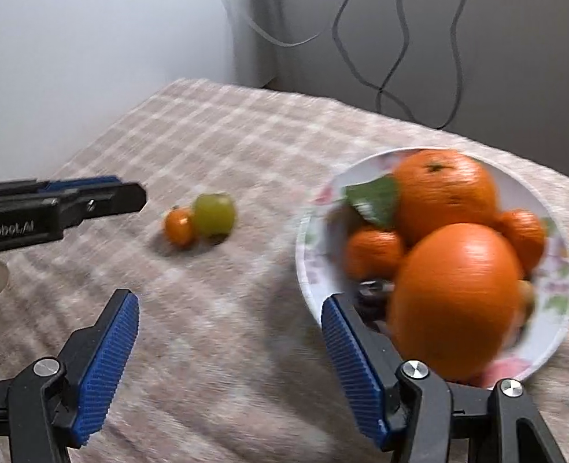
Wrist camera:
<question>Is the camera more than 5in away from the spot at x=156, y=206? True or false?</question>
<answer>True</answer>
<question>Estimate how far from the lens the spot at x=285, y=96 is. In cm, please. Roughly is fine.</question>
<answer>Roughly 39cm from the viewpoint.</answer>
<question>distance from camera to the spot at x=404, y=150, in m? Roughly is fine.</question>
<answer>Roughly 0.25m from the viewpoint.</answer>
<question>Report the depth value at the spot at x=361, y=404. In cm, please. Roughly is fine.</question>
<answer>It's about 8cm away.</answer>
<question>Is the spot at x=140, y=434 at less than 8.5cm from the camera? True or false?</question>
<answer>False</answer>
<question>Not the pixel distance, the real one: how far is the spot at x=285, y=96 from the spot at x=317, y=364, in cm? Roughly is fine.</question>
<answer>30cm or so.</answer>
